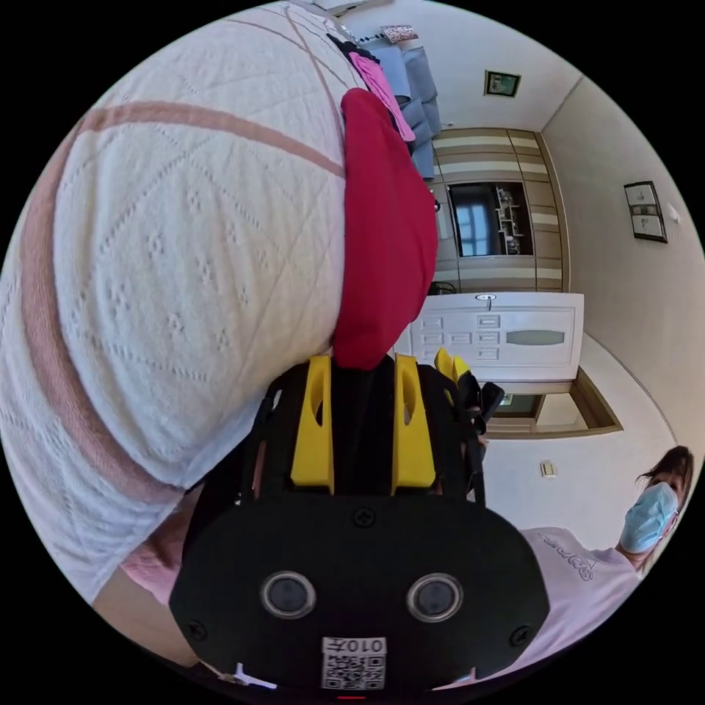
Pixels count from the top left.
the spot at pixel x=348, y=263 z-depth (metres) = 0.148
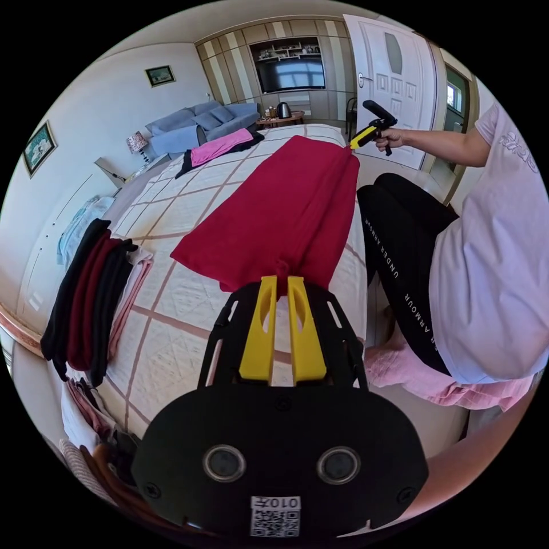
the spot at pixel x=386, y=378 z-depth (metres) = 0.347
